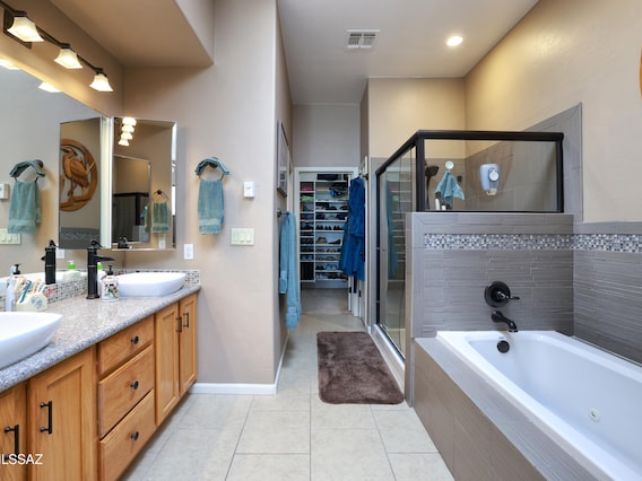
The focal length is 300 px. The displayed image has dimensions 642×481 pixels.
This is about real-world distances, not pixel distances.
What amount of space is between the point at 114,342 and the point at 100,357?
0.10 m

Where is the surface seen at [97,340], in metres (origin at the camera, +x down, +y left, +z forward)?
(0.38, 0.84, 1.08)

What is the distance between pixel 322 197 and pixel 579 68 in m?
4.30

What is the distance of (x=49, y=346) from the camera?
96cm

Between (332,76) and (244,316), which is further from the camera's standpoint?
(332,76)

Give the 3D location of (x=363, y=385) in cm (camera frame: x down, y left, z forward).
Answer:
(112, -32, 231)

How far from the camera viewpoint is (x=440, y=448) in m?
1.62

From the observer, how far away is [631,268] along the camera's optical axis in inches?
66.5

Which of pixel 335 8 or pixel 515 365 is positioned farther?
pixel 335 8

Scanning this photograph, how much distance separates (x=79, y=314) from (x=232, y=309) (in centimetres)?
93

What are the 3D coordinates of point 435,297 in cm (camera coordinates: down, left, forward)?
(38, -76, 204)

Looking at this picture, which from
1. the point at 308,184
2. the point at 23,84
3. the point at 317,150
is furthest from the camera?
the point at 308,184

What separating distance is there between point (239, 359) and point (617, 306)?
2362 mm

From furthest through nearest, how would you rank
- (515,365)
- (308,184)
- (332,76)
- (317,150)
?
(308,184), (317,150), (332,76), (515,365)

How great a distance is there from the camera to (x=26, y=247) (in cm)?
140

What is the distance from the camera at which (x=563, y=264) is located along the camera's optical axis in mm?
2097

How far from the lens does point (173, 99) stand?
7.04 feet

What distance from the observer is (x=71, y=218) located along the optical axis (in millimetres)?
1672

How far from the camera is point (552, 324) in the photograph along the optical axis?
2.10m

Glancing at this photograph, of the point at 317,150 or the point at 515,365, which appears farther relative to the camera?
the point at 317,150

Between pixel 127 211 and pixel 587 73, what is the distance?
312cm

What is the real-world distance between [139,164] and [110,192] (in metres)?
0.28

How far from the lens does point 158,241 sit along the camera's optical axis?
209 centimetres
